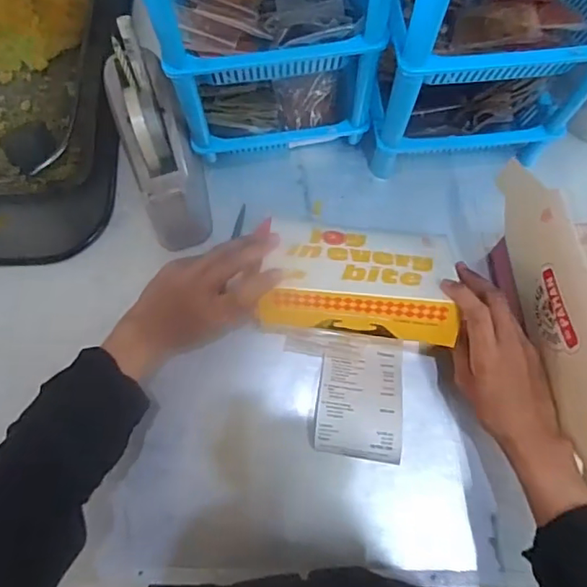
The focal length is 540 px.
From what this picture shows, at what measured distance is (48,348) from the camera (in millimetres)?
685

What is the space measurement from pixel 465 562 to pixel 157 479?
290 millimetres

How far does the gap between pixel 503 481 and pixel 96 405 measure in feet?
1.229

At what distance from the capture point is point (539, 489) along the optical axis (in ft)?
1.487

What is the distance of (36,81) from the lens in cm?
65.2

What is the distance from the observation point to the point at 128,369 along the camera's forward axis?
0.503 meters

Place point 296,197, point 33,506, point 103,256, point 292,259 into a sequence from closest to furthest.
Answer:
point 33,506 → point 292,259 → point 296,197 → point 103,256

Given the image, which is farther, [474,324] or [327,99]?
[327,99]

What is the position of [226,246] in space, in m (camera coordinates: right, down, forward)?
(-0.065, -0.048, 0.511)

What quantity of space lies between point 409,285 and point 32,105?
20.20 inches

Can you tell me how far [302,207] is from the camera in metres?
0.613

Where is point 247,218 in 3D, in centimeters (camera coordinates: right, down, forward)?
(-5.3, -8.9, 61.2)

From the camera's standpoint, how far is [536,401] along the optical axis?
469 mm

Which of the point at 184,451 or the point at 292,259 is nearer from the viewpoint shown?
the point at 292,259

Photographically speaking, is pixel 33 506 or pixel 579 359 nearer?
pixel 33 506

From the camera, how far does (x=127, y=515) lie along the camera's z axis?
54.9cm

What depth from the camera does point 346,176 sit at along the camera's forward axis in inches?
24.57

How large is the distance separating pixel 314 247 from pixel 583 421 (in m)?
0.255

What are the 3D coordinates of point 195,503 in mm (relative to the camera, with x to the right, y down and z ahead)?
(-94, 193, 551)

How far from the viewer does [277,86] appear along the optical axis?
0.591 metres

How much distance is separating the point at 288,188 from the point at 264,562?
1.219 feet

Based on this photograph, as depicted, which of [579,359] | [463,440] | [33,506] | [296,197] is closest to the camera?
[33,506]

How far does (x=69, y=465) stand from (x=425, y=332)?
301 mm
